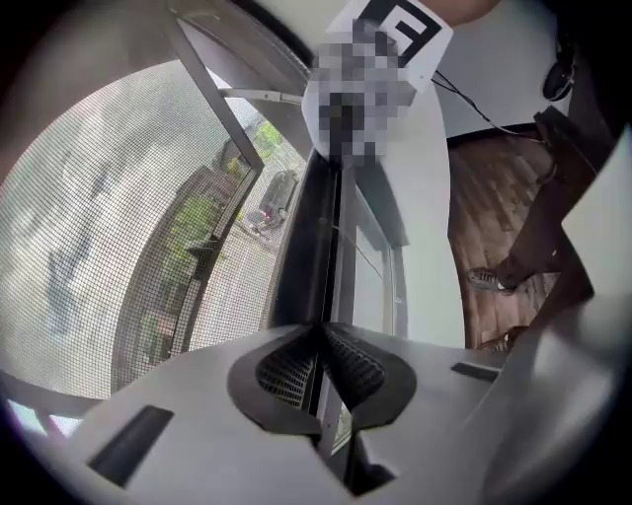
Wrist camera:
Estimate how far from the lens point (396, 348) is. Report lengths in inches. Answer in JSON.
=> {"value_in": 2.5}
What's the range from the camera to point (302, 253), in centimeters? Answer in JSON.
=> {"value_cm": 12.8}
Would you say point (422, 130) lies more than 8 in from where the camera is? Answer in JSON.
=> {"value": true}
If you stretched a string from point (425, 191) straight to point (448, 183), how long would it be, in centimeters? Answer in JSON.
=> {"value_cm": 11.0}
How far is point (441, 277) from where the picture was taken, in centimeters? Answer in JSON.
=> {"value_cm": 70.3}
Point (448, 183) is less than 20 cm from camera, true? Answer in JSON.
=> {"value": false}
